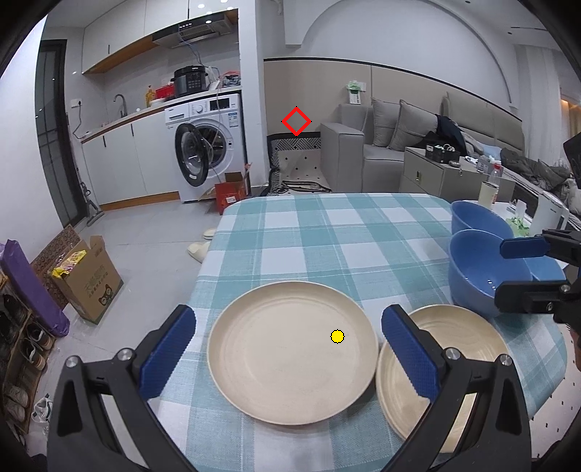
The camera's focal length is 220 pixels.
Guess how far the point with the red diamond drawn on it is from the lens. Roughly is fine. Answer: 1.9 m
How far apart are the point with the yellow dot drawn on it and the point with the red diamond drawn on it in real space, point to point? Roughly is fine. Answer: 2.1 m
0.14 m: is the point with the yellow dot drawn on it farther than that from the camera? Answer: Yes
